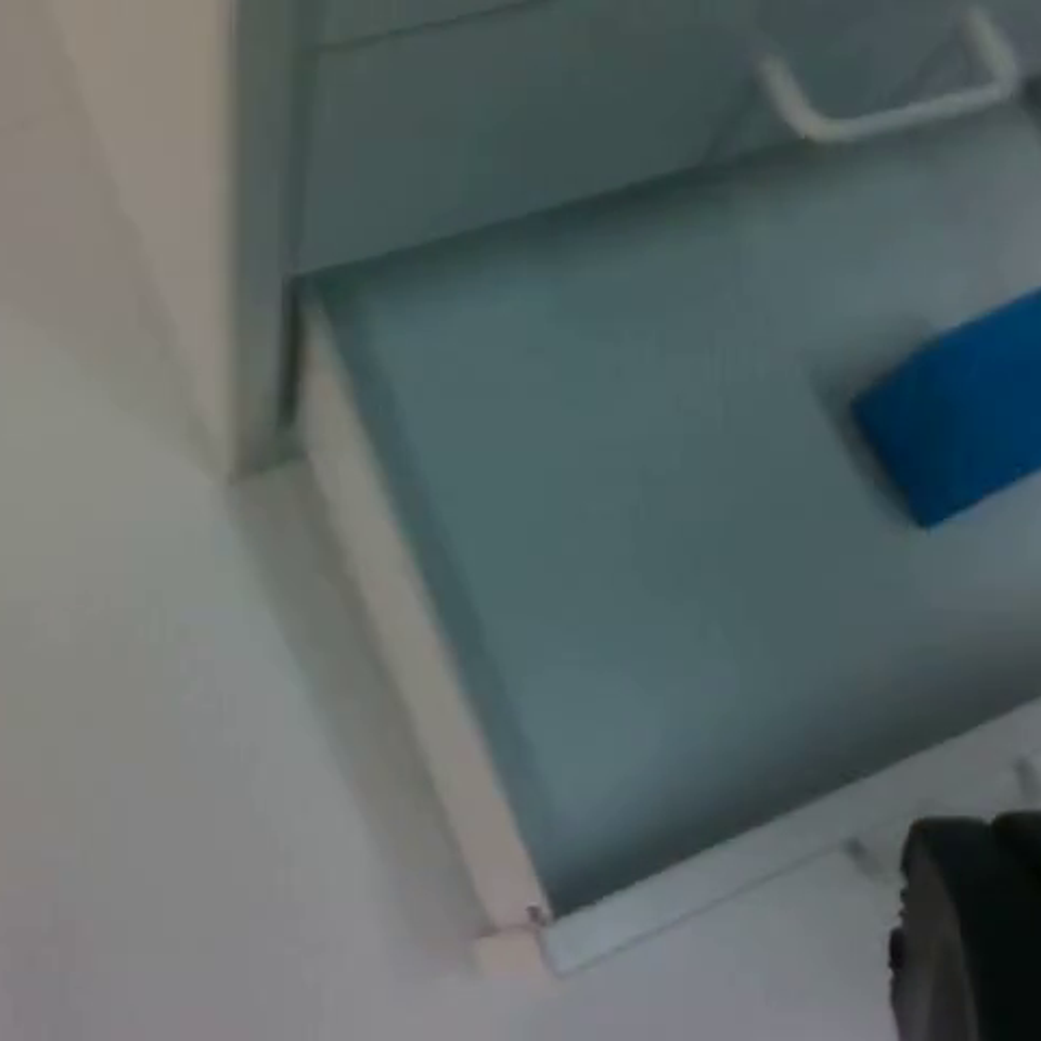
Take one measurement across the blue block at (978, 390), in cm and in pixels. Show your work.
Actual size ≈ 5.1 cm
Edges: (948, 333), (1025, 476)
Size in the image = sqrt((1025 - 948)^2 + (476 - 333)^2) = 162 px
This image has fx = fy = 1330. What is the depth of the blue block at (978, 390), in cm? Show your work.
Depth = focal length * actual size / size in the image = 1330 * 5.1 / 162 = 41.9 cm
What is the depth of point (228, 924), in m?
0.364
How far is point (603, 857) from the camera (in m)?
0.386
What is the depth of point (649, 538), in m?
0.435
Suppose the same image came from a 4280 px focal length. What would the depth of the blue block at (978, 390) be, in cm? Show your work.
Depth = focal length * actual size / size in the image = 4280 * 5.1 / 162 = 134.7 cm
